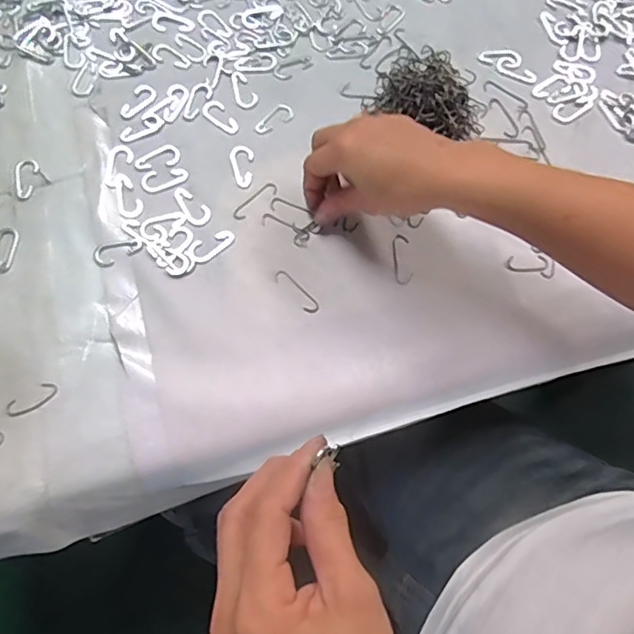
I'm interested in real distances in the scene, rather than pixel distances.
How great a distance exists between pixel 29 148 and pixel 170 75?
133 mm

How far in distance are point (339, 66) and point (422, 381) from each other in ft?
0.945

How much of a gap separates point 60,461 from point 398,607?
0.267 meters

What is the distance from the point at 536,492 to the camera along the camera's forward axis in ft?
1.393

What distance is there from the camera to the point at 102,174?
17.60 inches

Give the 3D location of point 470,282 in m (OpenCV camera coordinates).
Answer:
(0.117, -0.026, 0.420)

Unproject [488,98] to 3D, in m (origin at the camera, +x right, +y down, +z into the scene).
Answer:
(0.150, -0.191, 0.480)

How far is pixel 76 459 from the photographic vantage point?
1.220ft

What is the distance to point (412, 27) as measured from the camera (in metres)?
0.500

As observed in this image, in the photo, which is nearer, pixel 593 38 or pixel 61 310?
pixel 61 310

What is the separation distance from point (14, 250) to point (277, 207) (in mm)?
206

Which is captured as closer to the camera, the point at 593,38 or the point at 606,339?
the point at 606,339

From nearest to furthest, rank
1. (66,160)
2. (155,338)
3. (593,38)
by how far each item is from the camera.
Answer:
1. (155,338)
2. (66,160)
3. (593,38)

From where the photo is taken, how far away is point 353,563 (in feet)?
0.752

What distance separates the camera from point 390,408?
0.397 meters

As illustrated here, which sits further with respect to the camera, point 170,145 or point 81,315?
point 170,145

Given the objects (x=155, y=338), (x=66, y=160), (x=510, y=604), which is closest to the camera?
(x=510, y=604)

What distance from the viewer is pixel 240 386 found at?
39.1 cm

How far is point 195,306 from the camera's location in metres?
0.411

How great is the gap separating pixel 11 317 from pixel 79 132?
164 mm

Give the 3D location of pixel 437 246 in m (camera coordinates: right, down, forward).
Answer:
(0.094, -0.055, 0.430)

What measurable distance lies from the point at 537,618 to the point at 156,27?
1.782 feet

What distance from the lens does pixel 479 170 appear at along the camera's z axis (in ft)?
1.106
